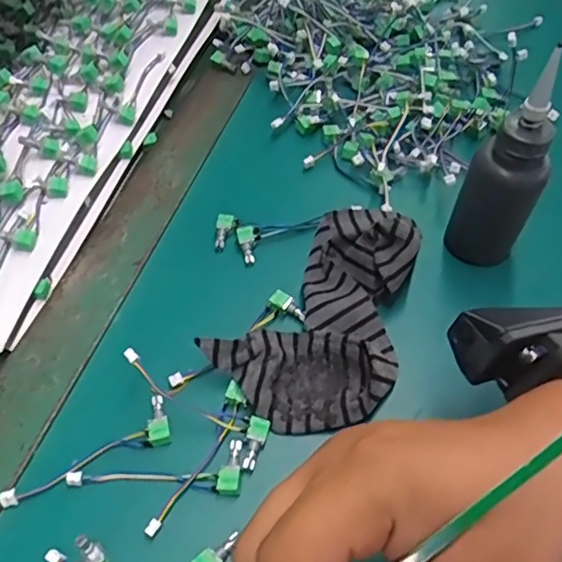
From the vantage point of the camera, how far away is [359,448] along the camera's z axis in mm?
173

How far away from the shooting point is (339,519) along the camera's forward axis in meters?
0.16

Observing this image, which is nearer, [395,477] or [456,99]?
[395,477]

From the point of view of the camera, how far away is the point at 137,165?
0.46 metres

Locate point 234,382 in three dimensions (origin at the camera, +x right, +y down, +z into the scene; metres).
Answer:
(-0.027, 0.060, 0.326)

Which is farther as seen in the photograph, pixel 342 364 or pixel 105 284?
pixel 105 284

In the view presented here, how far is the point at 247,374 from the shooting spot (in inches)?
12.76

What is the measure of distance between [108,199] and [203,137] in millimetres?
100

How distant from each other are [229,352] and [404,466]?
0.575 feet

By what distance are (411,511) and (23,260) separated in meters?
0.31

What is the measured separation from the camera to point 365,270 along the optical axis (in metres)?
0.37

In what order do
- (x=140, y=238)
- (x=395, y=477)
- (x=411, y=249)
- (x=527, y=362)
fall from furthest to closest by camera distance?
(x=140, y=238)
(x=411, y=249)
(x=527, y=362)
(x=395, y=477)

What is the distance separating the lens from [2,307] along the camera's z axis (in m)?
0.36

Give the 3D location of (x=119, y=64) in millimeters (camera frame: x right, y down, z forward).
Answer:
(-137, -184, 472)

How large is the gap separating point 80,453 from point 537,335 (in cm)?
24.8

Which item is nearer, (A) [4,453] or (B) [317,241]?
(A) [4,453]

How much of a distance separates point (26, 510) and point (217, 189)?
257 mm

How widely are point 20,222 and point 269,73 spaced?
0.872ft

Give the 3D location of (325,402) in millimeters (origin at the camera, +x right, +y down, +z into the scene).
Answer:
(26, 72, 328)

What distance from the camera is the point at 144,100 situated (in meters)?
0.48

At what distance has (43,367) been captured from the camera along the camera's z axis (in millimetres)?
341

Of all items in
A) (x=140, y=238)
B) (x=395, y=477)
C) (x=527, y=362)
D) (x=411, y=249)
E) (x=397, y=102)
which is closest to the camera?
(x=395, y=477)

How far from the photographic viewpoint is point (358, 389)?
12.82 inches
